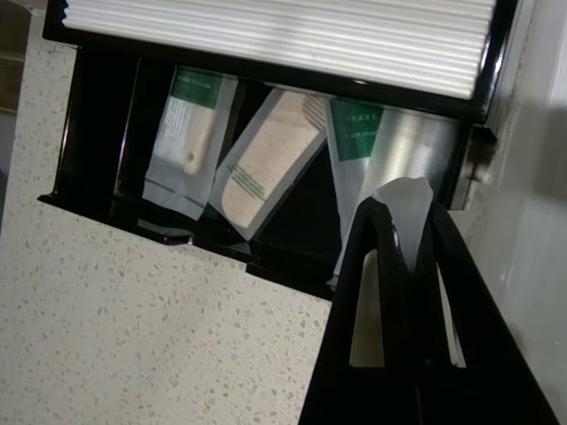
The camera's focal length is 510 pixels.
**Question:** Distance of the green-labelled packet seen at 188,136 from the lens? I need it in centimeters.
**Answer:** 28.5 centimeters

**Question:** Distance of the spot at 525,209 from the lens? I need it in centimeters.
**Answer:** 33.4 centimeters

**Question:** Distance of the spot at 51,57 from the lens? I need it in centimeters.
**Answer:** 36.8 centimeters

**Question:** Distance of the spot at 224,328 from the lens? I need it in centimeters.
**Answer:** 31.1 centimeters

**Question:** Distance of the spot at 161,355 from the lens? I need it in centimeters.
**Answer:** 33.3 centimeters

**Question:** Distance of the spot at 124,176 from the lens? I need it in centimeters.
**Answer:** 31.5 centimeters

